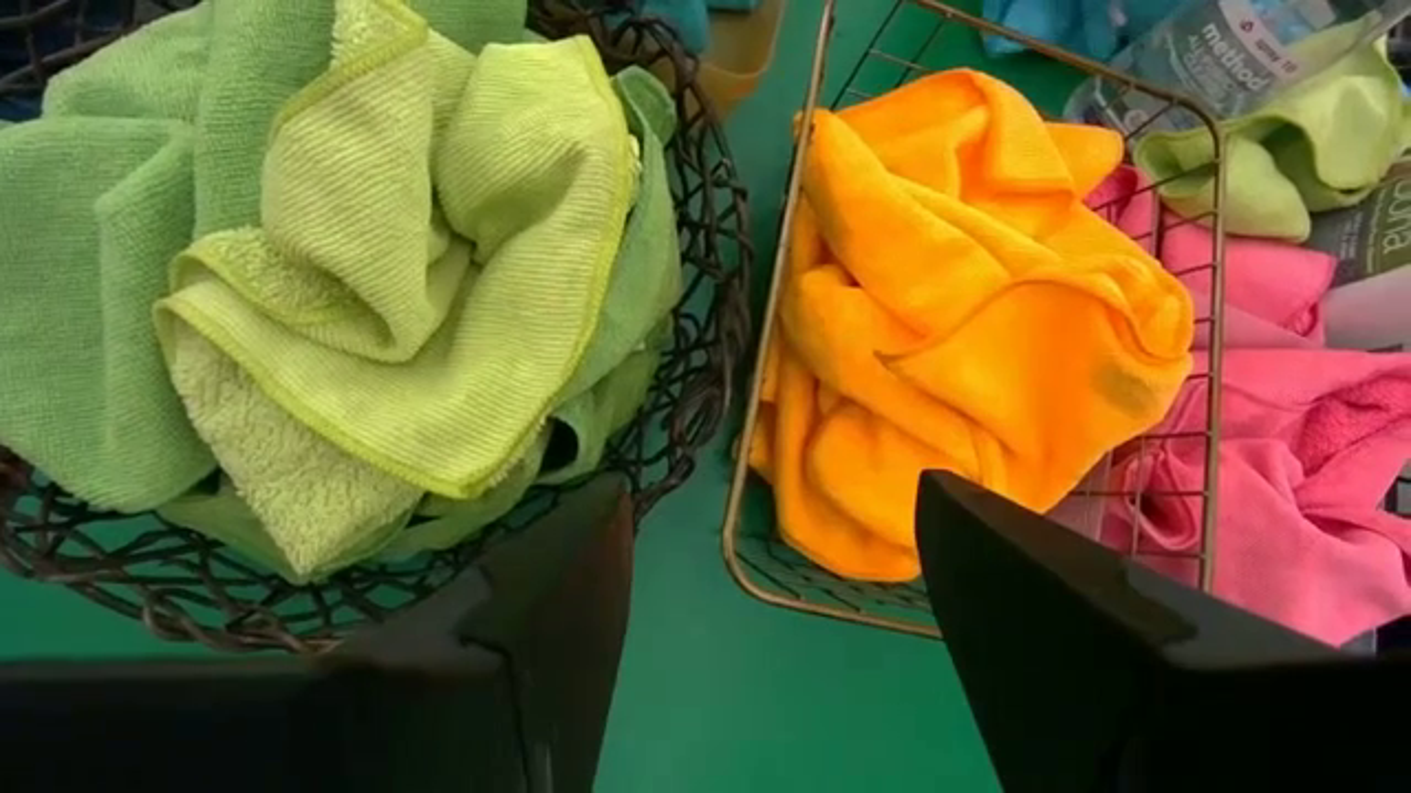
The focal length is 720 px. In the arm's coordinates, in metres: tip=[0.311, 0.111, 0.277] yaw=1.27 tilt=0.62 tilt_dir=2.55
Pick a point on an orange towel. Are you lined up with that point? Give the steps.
Orange towel: pixel (971, 311)
Going straight down, the gripper lands at: (618, 549)
Gap right in the picture ~ 0.130 m
Gap up in the picture ~ 0.094 m
Picture right, in the arm's axes = (cos(yaw), sin(yaw)) = (cos(1.27), sin(1.27)) = (0.296, 0.955)
Picture up, in the arm's axes = (-sin(yaw), cos(yaw)) = (-0.955, 0.296)
Move = gap right * picture right + gap up * picture up = 0.130 * (0.296, 0.955) + 0.094 * (-0.955, 0.296) = (-0.051, 0.152) m
Goal = tip + move = (0.311, 0.111) + (-0.051, 0.152) = (0.260, 0.263) m
Length of the move = sqrt((-0.051)**2 + 0.152**2) = 0.160 m
Lined up (within 0.02 m)? 0.160 >= 0.02, so no
